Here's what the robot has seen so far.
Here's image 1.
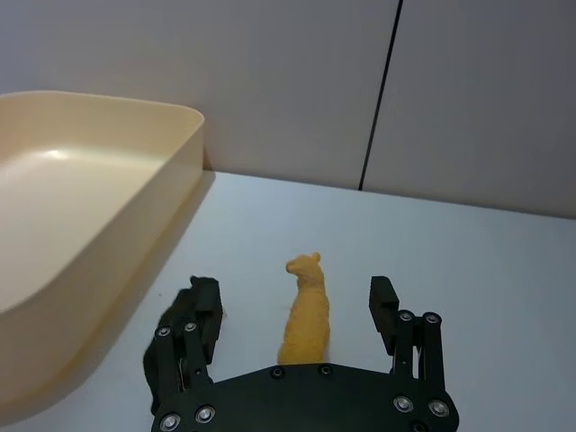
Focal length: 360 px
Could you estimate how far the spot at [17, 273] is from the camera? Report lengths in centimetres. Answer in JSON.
{"estimate_cm": 29.7}

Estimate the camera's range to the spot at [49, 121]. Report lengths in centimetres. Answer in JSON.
{"estimate_cm": 44.7}

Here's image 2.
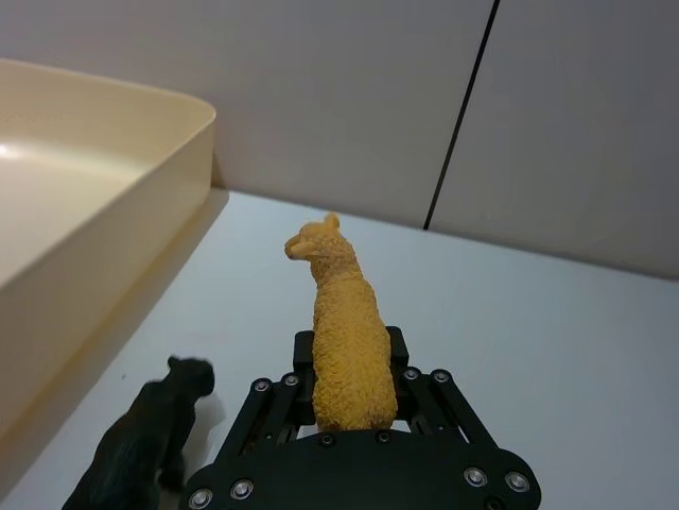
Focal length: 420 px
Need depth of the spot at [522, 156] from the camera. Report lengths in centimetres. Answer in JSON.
{"estimate_cm": 37.5}

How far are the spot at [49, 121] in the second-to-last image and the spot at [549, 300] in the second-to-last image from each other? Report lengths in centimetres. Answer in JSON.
{"estimate_cm": 60.4}

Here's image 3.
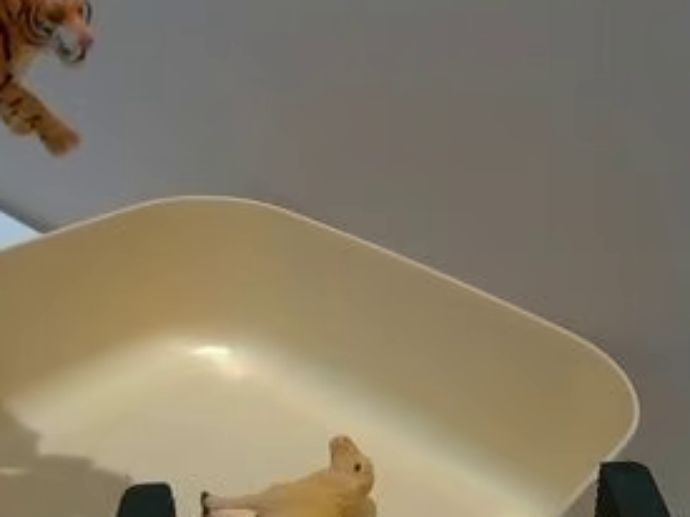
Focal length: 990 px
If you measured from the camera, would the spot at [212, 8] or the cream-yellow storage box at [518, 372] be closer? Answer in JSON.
{"estimate": "cream-yellow storage box at [518, 372]"}

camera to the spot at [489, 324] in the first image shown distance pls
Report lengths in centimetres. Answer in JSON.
{"estimate_cm": 30.7}

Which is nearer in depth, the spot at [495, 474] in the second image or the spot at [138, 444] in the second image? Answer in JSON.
{"estimate": "spot at [495, 474] in the second image"}

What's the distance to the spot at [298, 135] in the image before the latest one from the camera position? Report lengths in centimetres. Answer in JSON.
{"estimate_cm": 38.2}

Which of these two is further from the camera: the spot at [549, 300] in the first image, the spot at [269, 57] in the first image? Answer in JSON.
{"estimate": "spot at [269, 57] in the first image"}

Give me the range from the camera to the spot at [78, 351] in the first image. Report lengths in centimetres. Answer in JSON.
{"estimate_cm": 23.9}

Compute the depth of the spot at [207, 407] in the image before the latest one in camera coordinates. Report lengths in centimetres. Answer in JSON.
{"estimate_cm": 21.8}

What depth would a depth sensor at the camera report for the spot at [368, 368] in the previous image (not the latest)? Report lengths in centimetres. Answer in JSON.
{"estimate_cm": 14.3}

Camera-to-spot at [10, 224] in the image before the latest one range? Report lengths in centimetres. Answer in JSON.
{"estimate_cm": 30.7}

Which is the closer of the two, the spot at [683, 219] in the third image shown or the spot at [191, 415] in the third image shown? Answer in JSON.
{"estimate": "spot at [683, 219] in the third image shown"}

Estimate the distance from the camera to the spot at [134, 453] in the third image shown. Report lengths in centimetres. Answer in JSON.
{"estimate_cm": 41.4}

